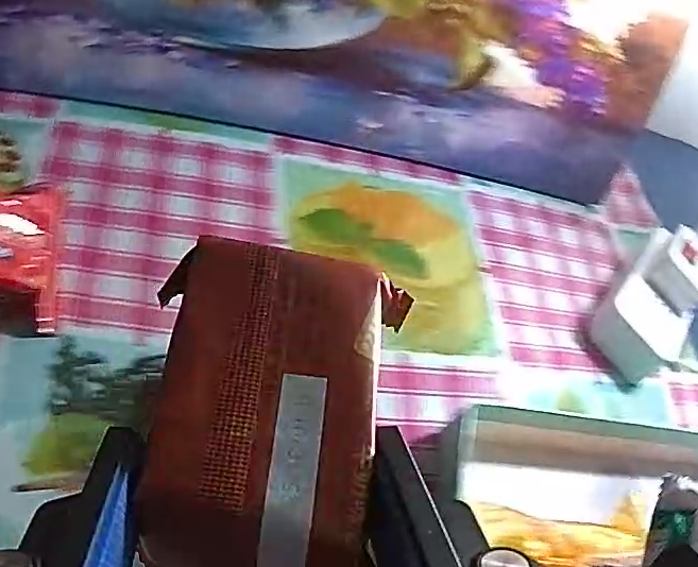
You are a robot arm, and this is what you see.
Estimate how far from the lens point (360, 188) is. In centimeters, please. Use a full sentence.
The camera is separated from point (360, 188) by 36.5 cm.

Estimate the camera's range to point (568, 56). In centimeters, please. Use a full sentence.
The camera sees point (568, 56) at a depth of 35.8 cm.

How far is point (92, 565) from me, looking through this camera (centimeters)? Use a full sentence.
In this image, the depth of point (92, 565) is roughly 7.5 cm.

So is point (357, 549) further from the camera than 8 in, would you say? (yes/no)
No

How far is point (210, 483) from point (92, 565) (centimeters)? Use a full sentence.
The segment joining point (210, 483) and point (92, 565) has a length of 2.5 cm.

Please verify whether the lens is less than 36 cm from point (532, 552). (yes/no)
Yes

